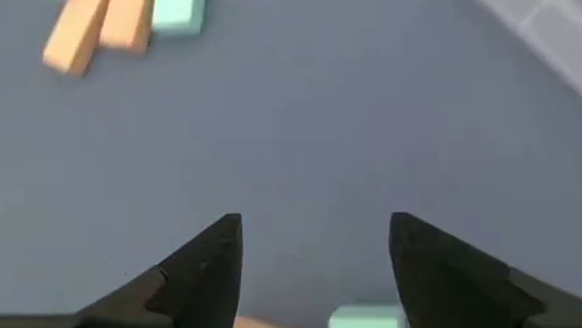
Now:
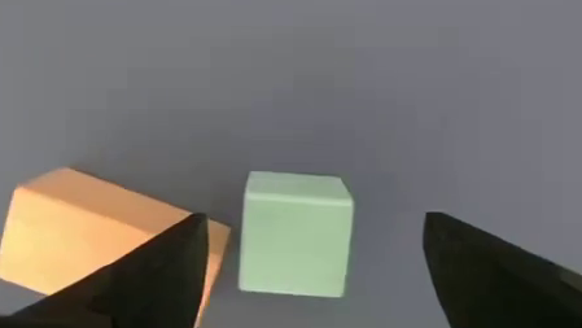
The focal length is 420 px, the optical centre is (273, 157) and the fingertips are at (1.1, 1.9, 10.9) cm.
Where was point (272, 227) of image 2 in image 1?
out of view
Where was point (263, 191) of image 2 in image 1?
[342, 316]
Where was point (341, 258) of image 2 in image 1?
out of view
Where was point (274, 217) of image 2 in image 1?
out of view
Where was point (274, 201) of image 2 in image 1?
[349, 323]
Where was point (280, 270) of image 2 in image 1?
out of view
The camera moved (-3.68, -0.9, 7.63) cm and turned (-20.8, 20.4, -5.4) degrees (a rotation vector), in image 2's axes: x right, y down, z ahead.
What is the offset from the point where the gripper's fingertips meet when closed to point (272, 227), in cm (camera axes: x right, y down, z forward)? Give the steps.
Match in image 1: out of view, so can't triangulate
Depth by eye ~ 10.9 cm
Right of the camera = (x - centre x) * depth / focal length = (272 - 273) * 10.9 / 420 = 0.0 cm
Down from the camera = (y - centre y) * depth / focal length = (227 - 157) * 10.9 / 420 = 1.8 cm
From the fingertips = (right, down, depth) - fingertips = (0.0, 1.8, 10.9) - (1.1, 1.9, 10.9) = (-1.1, -0.1, 0.0) cm
Between the fingers? yes
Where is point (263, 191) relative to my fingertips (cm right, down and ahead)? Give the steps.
Match in image 1: (342, 316)
Lens distortion: small
Without the rotation = (342, 316) rotated by (20.8, -20.4, 5.4) degrees = (182, 154)
Parallax in x = 182 - 263 = -81 px
Pixels from centre = 182 - 273 = -91 px
Depth = (focal length * move right - pixels from centre * move ahead) / parallax = (420 * (-3.68) - (-91) * 7.63) / (-81) = (-1545.6 - (-694.33)) / (-81) = -851.27 / (-81) = 10.5 cm
Right of the camera = (x - centre x) * depth / focal length = (263 - 273) * 10.5 / 420 = -0.2 cm
Down from the camera = (y - centre y) * depth / focal length = (191 - 157) * 10.5 / 420 = 0.8 cm
From the fingertips = (right, down, depth) - fingertips = (-0.2, 0.8, 10.5) - (1.1, 1.9, 10.9) = (-1.3, -1.1, -0.4) cm
Between the fingers? maybe
